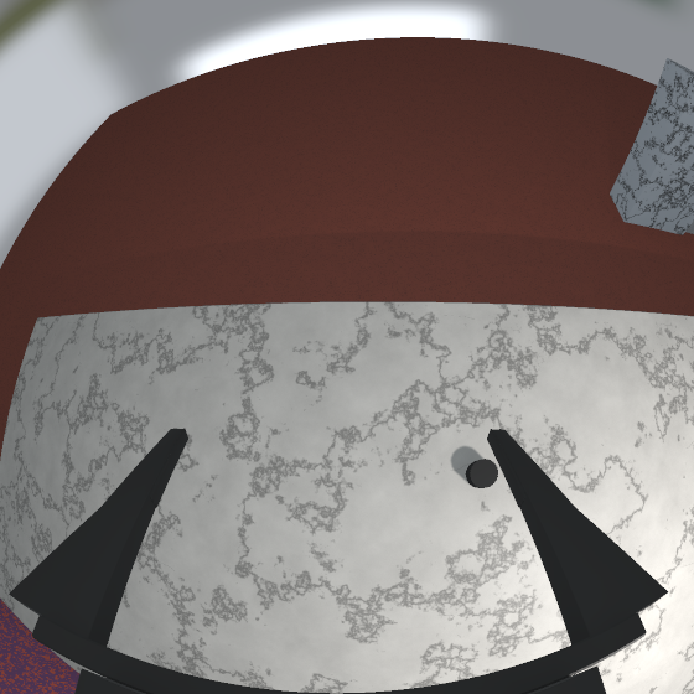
Does the spot at pixel <249, 591> lie farther from the camera than the spot at pixel <145, 408>?
No

farther from camera: the spot at pixel <195, 496> or the cap located at <482, 474>?
The spot at pixel <195, 496>

Which is nearer to us in this shot, the spot at pixel <585, 232> or the spot at pixel <357, 590>?
The spot at pixel <357, 590>

How far away does the spot at pixel <580, 224> sit from the point where this was shot?
131.7cm

